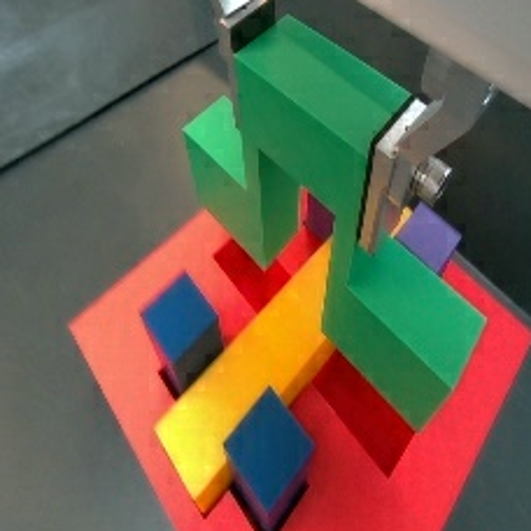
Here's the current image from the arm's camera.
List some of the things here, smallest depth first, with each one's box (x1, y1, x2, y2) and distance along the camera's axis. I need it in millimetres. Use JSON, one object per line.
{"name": "blue block", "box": [142, 272, 224, 394], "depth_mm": 188}
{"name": "yellow block", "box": [156, 242, 333, 512], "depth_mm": 214}
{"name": "purple block", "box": [396, 203, 461, 275], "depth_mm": 223}
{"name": "purple block", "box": [305, 193, 333, 240], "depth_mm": 273}

